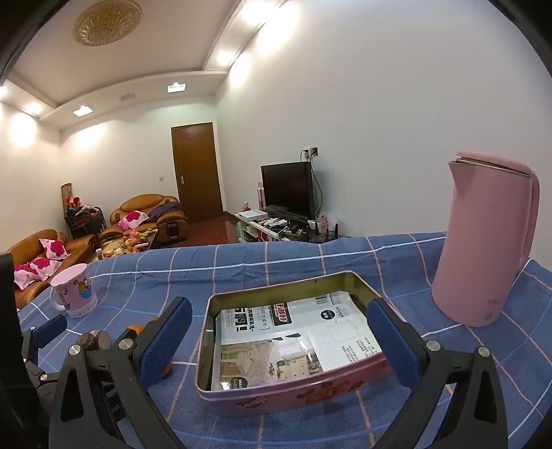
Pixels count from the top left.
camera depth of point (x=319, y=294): 1 foot
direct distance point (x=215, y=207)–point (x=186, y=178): 3 feet
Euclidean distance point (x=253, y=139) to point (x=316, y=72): 5 feet
